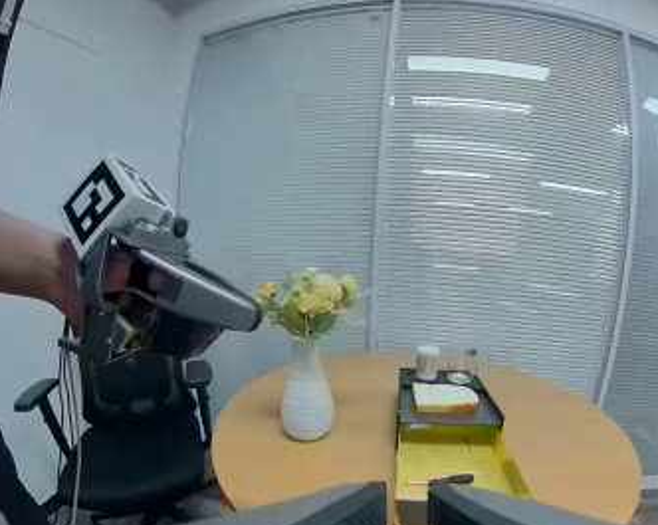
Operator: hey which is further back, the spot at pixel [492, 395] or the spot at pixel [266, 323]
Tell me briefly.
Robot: Farther: the spot at pixel [266, 323]
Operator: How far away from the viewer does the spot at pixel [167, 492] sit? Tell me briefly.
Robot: About 0.761 metres from the camera.
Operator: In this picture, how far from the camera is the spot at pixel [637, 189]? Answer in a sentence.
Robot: The spot at pixel [637, 189] sits about 0.907 metres away.
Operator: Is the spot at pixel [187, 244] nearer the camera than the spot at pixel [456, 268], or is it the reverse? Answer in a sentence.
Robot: The spot at pixel [187, 244] is closer.
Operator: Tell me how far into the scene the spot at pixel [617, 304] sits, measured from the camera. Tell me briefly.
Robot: Looks like 0.922 metres.
